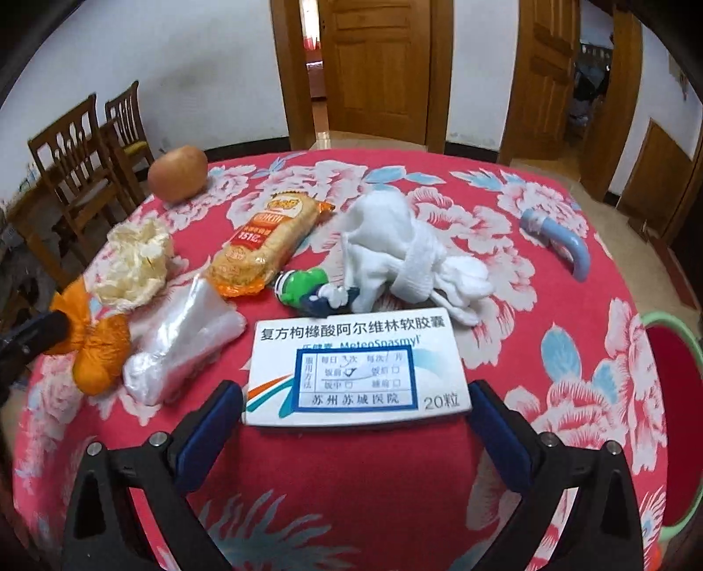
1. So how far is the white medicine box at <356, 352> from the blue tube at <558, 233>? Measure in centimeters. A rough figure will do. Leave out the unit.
18
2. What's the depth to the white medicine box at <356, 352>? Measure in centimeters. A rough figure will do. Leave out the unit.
11
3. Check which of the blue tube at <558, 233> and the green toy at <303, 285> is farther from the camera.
blue tube
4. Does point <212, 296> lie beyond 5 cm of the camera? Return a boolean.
True
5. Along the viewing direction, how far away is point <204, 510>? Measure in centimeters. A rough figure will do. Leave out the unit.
8
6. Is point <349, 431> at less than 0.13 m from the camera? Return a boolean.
True
